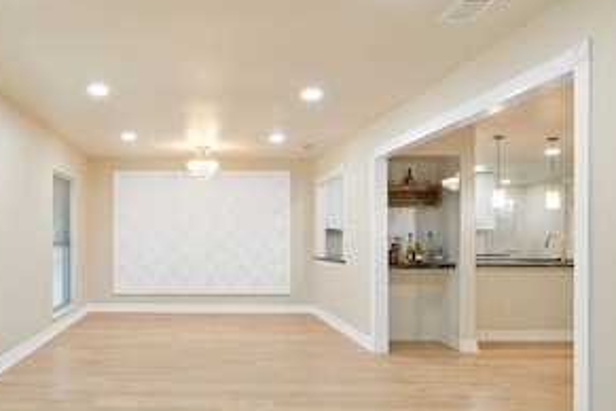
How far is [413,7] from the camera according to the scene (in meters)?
2.98

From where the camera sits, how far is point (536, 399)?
4158mm

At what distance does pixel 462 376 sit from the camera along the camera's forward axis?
4730mm

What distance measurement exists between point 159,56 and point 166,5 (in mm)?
791

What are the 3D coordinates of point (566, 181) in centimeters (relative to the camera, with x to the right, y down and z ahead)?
(484, -40, 1119)

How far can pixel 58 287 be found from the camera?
6.34m

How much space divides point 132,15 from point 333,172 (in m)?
4.82

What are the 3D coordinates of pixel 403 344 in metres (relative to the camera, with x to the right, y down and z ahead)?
(1.02, 1.67, 6.10)

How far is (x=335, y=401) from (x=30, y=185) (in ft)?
12.3

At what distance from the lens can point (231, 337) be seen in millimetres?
5950

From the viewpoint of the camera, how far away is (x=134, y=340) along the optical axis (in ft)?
18.2

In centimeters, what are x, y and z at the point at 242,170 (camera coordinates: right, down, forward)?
(-119, -55, 814)

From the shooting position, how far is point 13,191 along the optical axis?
4.35 metres

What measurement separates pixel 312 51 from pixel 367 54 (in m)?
0.40

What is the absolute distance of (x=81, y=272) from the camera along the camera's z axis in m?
7.12

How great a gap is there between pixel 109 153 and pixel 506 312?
589 cm

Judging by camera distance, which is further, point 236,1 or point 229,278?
point 229,278

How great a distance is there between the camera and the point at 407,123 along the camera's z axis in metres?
4.98

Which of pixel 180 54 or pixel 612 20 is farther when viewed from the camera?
pixel 180 54

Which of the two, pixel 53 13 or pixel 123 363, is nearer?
pixel 53 13

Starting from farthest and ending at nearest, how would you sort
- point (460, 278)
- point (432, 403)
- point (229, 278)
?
point (229, 278), point (460, 278), point (432, 403)

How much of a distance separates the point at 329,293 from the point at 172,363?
3.30 meters

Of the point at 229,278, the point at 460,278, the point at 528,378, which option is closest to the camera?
the point at 528,378
